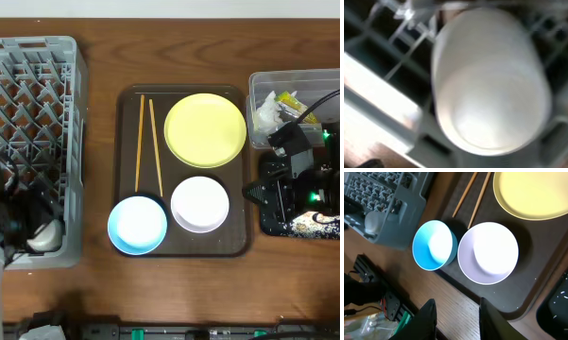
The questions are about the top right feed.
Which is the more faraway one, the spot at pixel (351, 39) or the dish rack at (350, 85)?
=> The spot at pixel (351, 39)
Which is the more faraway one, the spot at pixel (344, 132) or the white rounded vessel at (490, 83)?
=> The spot at pixel (344, 132)
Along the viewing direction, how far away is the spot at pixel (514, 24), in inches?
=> ~7.0 in
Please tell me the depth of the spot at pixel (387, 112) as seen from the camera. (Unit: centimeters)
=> ~15.3 cm
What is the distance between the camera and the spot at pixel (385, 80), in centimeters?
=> ~17.5 cm
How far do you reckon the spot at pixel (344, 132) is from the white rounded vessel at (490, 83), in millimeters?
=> ~180 mm
